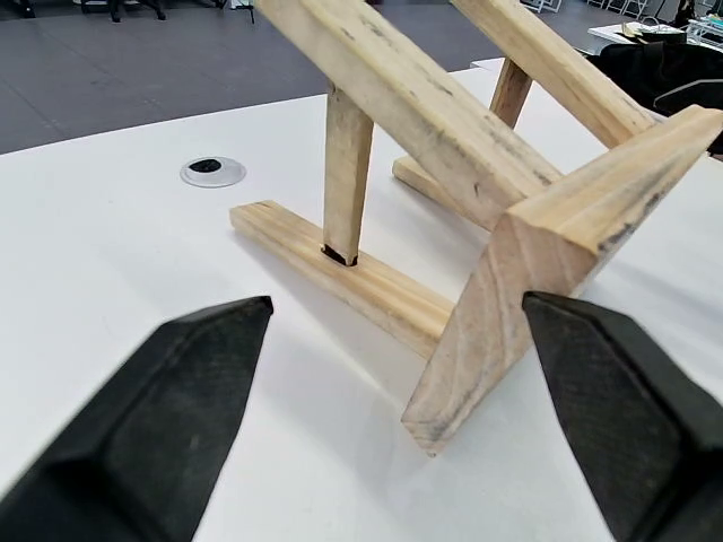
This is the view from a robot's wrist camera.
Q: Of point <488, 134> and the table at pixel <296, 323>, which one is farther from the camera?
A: The table at pixel <296, 323>
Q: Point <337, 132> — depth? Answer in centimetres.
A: 19.6 centimetres
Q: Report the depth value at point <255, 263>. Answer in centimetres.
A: 27.2 centimetres
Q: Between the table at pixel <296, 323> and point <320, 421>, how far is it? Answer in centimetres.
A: 7.2 centimetres
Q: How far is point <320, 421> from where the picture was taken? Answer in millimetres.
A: 192 millimetres
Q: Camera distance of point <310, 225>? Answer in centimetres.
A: 28.7 centimetres
